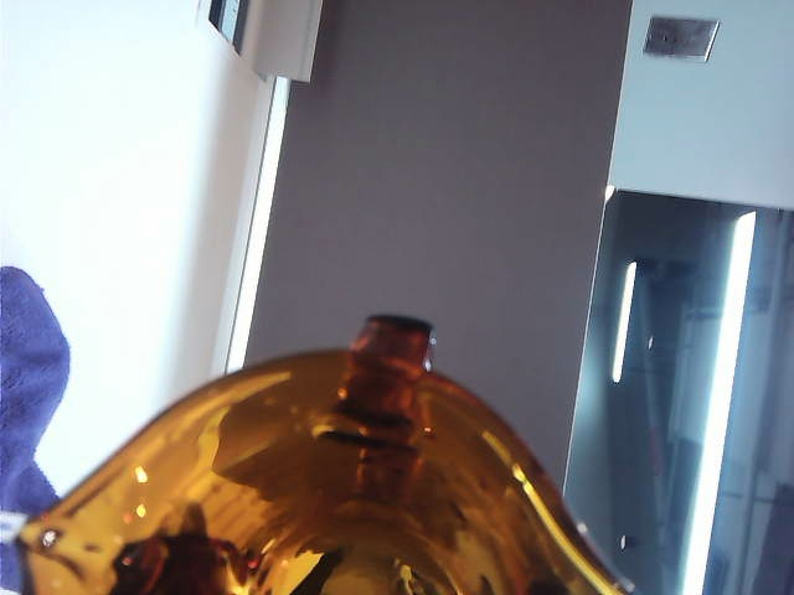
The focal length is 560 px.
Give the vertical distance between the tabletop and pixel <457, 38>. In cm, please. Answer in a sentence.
Its height is 18.6 centimeters.
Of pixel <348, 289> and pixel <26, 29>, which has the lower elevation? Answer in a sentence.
Pixel <26, 29> is lower.
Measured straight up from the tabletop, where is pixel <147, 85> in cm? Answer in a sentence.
It's 0.0 centimeters up.
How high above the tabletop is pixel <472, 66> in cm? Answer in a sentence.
It's 20.5 centimeters up.
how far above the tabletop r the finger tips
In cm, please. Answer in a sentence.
The tips are 23.4 centimeters up.
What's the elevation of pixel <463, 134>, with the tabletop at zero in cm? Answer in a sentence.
It's 20.6 centimeters up.
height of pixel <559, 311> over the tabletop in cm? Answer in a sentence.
It's 31.8 centimeters up.
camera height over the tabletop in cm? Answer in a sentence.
The camera is at 25.1 centimeters.
